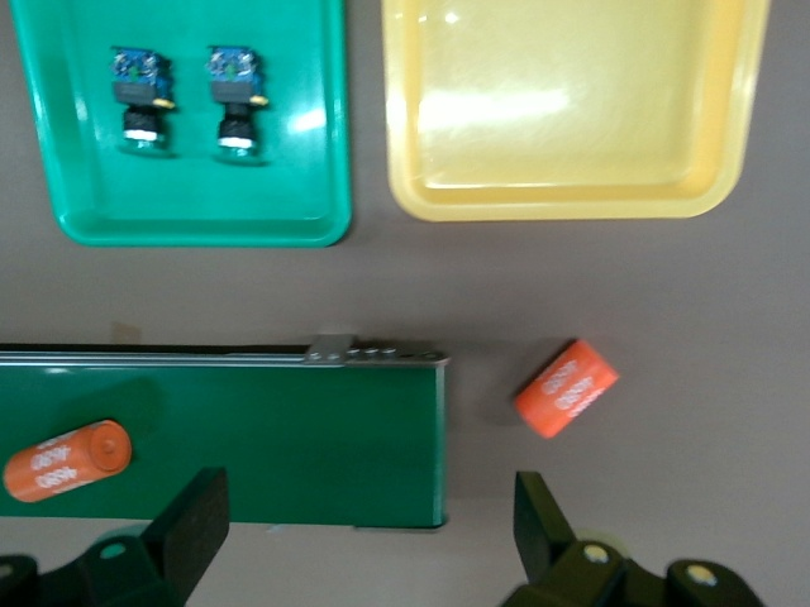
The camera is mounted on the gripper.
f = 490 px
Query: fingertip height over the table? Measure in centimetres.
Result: 28.0
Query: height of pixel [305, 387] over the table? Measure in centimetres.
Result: 7.0
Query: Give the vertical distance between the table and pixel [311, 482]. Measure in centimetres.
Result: 6.9
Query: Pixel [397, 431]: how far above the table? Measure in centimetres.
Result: 6.5
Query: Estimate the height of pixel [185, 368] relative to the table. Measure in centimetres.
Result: 7.1
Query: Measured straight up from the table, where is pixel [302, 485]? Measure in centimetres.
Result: 7.0
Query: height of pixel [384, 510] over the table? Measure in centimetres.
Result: 6.6
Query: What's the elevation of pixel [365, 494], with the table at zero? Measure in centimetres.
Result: 6.7
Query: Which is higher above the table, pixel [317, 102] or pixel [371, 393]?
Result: pixel [371, 393]
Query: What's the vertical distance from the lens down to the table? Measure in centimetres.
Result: 42.0
